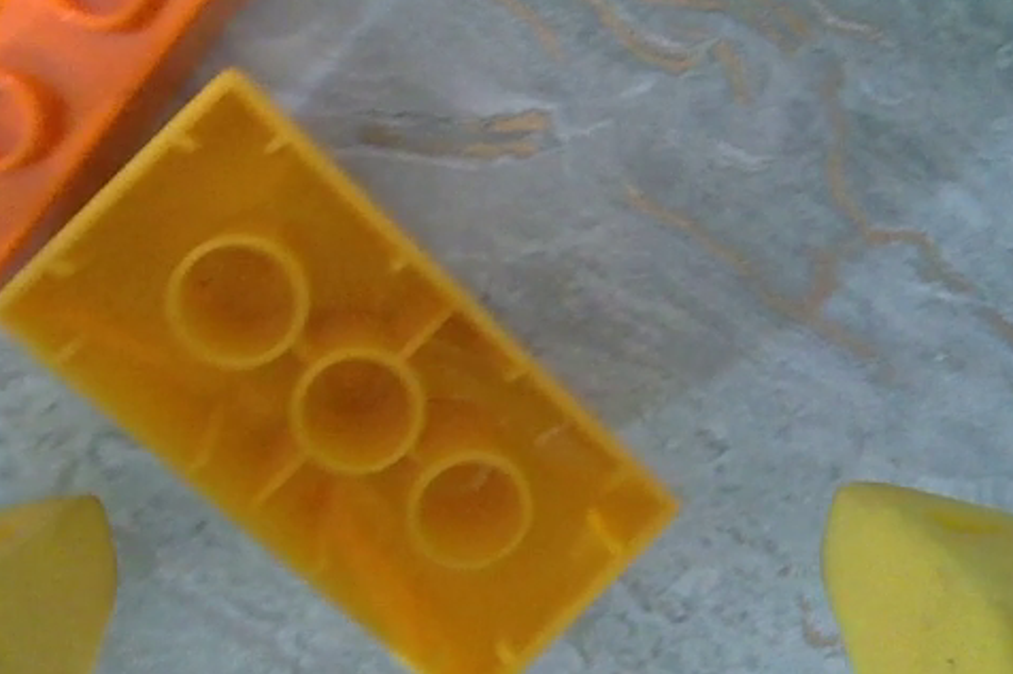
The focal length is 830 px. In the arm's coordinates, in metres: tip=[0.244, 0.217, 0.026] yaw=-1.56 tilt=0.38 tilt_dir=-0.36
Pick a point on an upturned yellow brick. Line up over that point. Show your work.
Upturned yellow brick: pixel (335, 405)
Spot straight below the gripper: (469, 529)
Offset right in the image ≈ -0.014 m
Offset up in the image ≈ 0.016 m
Image right, in the arm's axes = (cos(yaw), sin(yaw)) = (cos(-1.56), sin(-1.56)) = (0.011, -1.000)
Image up, in the arm's axes = (-sin(yaw), cos(yaw)) = (1.000, 0.011)
Move = offset right × image right + offset up × image up = -0.014 × (0.011, -1.000) + 0.016 × (1.000, 0.011) = (0.016, 0.014) m
Target = tip + move = (0.244, 0.217) + (0.016, 0.014) = (0.260, 0.231) m
Distance to move = √(0.016² + 0.014²) = 0.021 m
Already lined up (within 0.02 m)? 0.021 ≥ 0.02, so no
